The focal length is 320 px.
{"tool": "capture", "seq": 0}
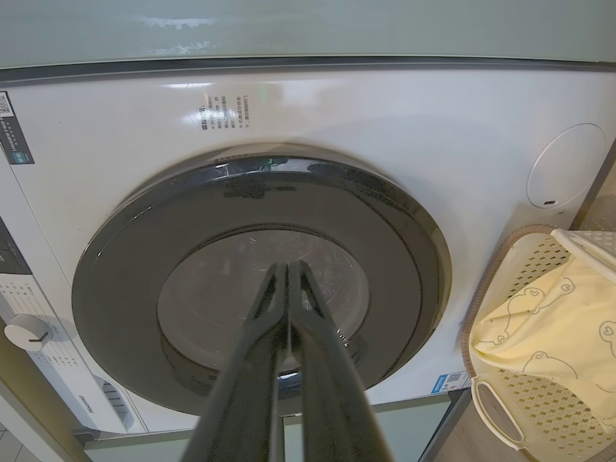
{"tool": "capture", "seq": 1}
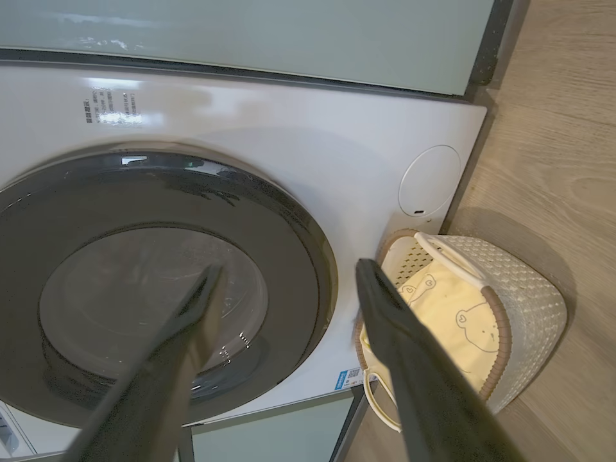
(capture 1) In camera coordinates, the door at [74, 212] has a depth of 11.2 inches.
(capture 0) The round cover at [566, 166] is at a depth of 15.4 inches.
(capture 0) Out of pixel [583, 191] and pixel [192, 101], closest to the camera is pixel [192, 101].
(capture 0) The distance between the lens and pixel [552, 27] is 11.8 inches.
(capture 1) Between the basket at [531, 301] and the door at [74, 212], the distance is 19.1 inches.
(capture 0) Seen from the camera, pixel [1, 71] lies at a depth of 9.3 inches.
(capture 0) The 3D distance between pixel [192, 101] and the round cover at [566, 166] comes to 17.4 inches.
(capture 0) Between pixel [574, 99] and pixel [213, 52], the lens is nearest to pixel [213, 52].
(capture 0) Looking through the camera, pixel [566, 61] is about 13.0 inches away.
